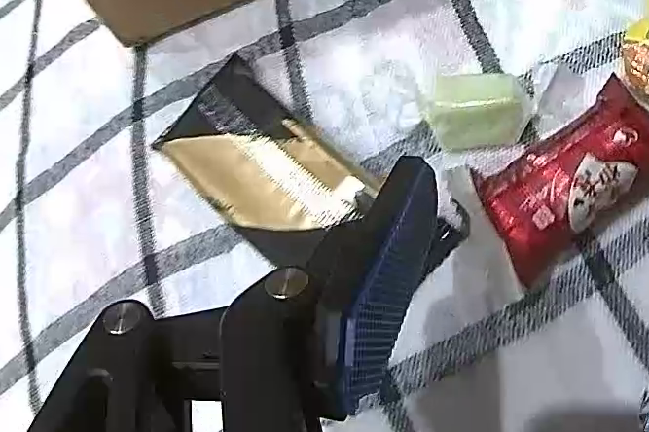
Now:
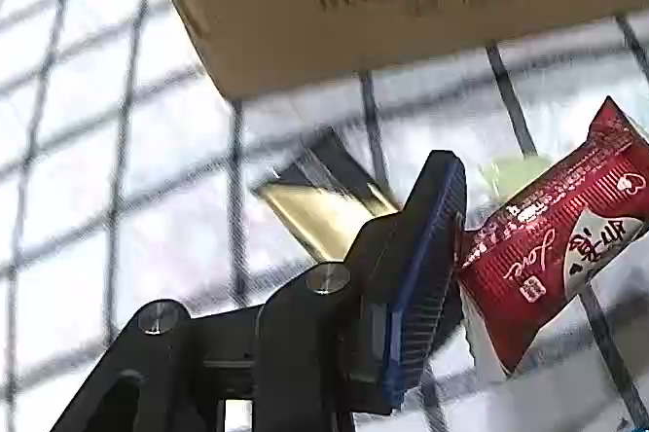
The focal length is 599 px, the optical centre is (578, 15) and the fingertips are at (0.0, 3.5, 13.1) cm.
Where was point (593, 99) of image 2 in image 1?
out of view
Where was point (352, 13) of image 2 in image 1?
out of view
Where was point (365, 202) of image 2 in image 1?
[280, 142]
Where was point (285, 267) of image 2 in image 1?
[199, 238]
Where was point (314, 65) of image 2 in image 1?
out of view
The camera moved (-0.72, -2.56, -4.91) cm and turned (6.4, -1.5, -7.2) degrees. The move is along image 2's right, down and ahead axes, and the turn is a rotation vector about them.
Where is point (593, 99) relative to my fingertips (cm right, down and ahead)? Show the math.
Match in image 1: out of view, so can't triangulate
Depth by eye ≈ 24.6 cm
Right of the camera = (x - centre x) * depth / focal length = (593 - 578) * 24.6 / 599 = 0.6 cm
Down from the camera = (y - centre y) * depth / focal length = (99 - 15) * 24.6 / 599 = 3.4 cm
From the fingertips = (right, down, depth) - fingertips = (0.6, 3.4, 24.6) - (0.0, 3.5, 13.1) = (0.6, -0.1, 11.5) cm
Between the fingers? no
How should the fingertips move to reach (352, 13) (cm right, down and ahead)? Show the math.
Match in image 1: out of view, so can't triangulate
Depth by eye ≈ 20.6 cm
Right of the camera ≈ -8.2 cm
Down from the camera ≈ -0.1 cm
From the fingertips = (right, down, depth) - fingertips = (-8.2, -0.1, 20.6) - (0.0, 3.5, 13.1) = (-8.2, -3.6, 7.5) cm
Between the fingers? no
